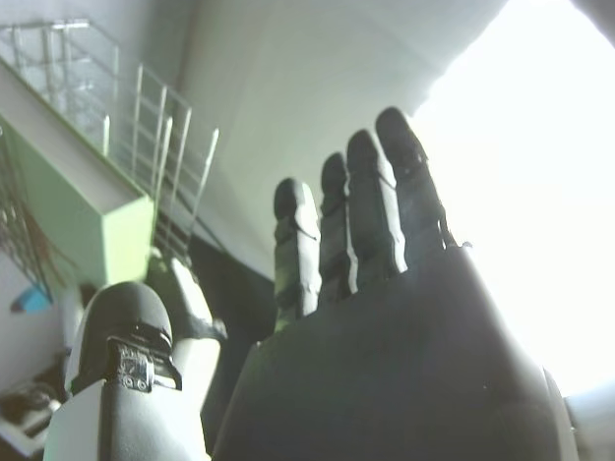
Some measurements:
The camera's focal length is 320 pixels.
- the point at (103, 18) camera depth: 29 cm
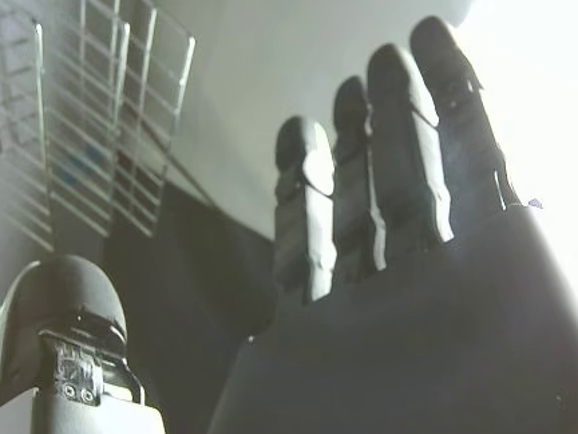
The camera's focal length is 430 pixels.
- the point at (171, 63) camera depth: 44 cm
